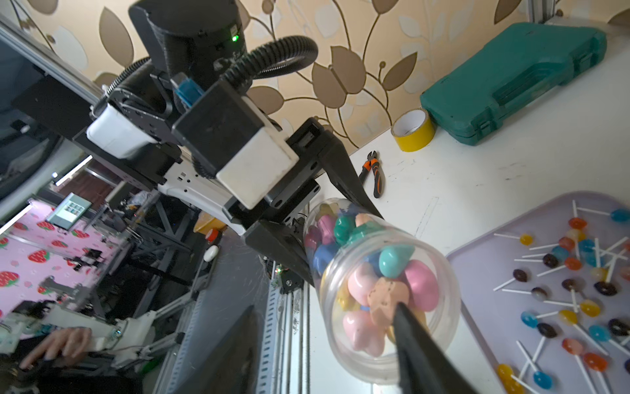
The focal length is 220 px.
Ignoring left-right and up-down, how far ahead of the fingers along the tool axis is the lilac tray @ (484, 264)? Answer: 0.175m
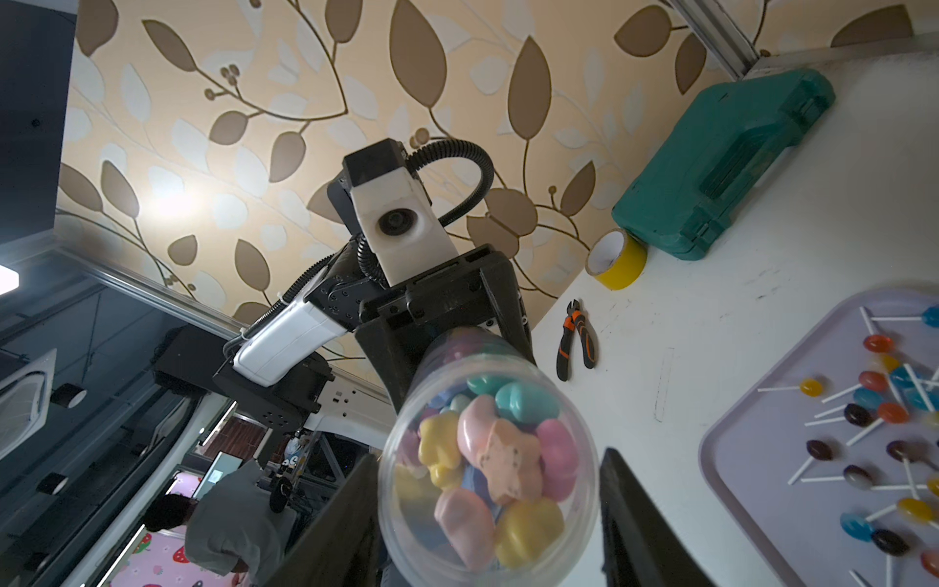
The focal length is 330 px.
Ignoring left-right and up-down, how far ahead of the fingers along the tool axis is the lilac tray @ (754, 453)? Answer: 0.141m
